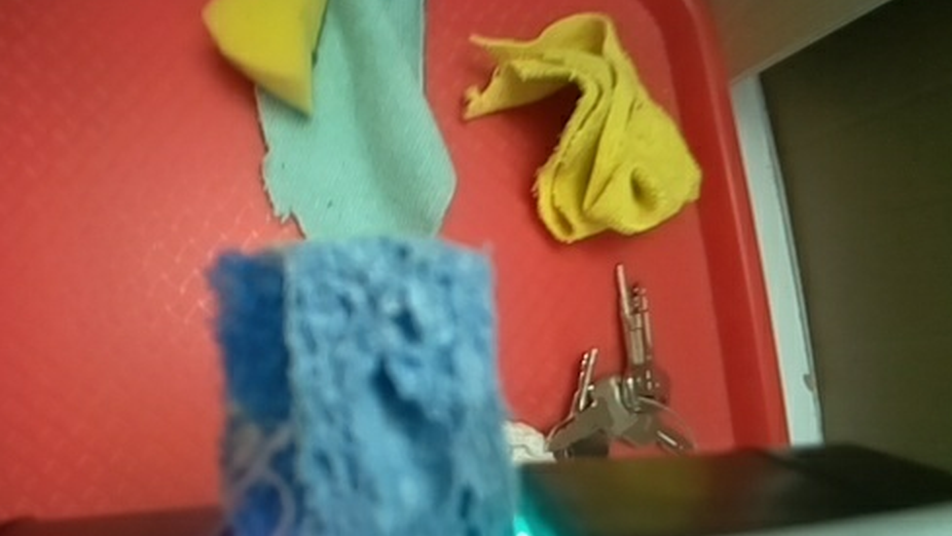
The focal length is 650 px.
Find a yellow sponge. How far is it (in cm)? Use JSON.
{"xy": [271, 24], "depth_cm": 21.0}
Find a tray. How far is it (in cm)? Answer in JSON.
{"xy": [34, 242], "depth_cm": 21.8}
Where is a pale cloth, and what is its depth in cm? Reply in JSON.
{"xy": [372, 102], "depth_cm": 23.1}
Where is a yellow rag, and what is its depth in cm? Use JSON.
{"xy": [606, 135], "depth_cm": 23.7}
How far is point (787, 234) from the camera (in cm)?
30.1
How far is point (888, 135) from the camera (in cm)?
24.7
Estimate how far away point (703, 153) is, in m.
0.279
